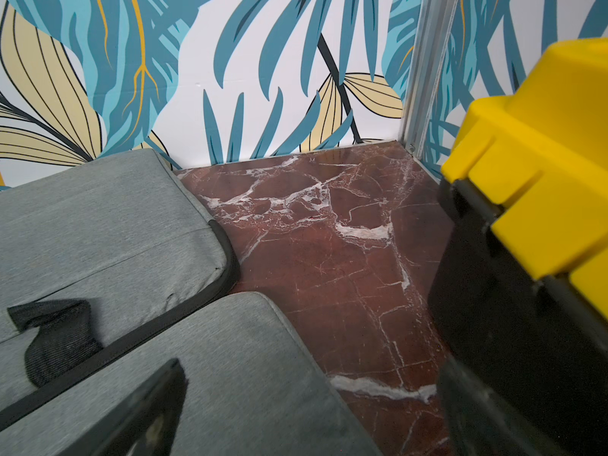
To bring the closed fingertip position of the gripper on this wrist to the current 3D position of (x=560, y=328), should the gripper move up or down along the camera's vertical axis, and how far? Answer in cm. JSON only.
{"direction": "up", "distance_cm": 1.9}

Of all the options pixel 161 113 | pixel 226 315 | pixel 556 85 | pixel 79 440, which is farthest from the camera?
pixel 161 113

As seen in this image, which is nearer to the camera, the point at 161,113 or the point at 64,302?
the point at 64,302

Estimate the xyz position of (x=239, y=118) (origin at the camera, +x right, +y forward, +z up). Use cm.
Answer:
(-10.5, 42.0, 16.7)

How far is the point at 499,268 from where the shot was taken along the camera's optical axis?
11.1 cm

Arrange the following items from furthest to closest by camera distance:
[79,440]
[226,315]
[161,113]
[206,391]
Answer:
[161,113] → [226,315] → [206,391] → [79,440]

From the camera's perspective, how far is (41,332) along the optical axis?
0.182 meters

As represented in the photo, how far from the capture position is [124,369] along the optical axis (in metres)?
0.165

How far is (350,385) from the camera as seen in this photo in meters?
0.183

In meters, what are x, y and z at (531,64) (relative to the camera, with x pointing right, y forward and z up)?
(0.239, 0.260, 0.160)

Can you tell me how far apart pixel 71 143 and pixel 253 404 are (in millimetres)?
464

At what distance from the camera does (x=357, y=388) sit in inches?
7.14

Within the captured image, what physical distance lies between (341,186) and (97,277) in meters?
0.281

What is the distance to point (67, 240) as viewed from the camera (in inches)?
9.90

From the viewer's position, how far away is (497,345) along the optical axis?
0.137 m

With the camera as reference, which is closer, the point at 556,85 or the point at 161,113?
the point at 556,85

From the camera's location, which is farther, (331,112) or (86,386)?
(331,112)

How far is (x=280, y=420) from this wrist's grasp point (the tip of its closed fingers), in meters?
0.073

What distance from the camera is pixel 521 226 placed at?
0.091 metres

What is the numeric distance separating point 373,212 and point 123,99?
387 millimetres

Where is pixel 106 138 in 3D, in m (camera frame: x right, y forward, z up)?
(-0.305, 0.403, 0.130)

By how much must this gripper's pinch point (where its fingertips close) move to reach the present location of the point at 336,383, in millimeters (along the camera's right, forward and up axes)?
(20, 89, -54)

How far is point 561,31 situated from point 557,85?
23.1 cm

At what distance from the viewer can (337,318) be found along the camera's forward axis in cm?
21.9

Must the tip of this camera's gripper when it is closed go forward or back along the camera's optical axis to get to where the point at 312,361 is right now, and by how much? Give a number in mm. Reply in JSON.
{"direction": "forward", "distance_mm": 72}

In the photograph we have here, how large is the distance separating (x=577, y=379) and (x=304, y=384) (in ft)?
0.408

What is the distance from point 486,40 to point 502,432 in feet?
1.312
